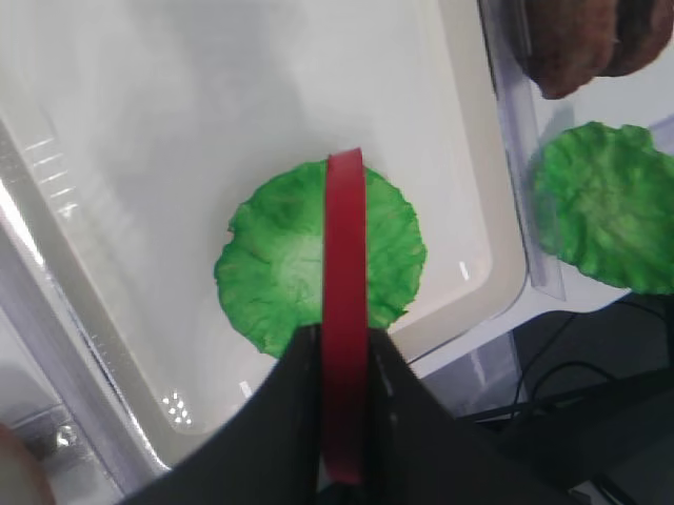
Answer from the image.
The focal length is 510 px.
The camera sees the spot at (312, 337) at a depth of 11 cm.
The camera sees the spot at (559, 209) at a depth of 35 cm.
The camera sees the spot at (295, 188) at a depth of 27 cm.
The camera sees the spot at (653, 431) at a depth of 49 cm.
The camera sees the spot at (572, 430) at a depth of 49 cm.
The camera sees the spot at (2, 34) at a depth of 23 cm.
